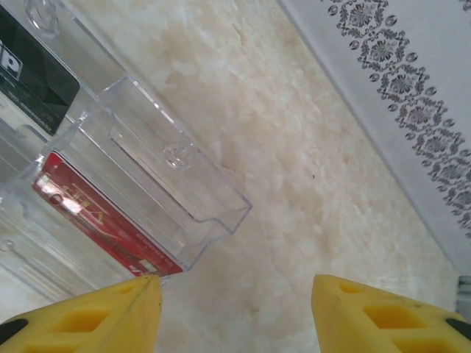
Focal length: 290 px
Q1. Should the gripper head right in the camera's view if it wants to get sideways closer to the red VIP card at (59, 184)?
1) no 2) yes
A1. 1) no

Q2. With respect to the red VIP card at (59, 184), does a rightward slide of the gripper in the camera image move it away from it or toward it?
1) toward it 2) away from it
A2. 2) away from it

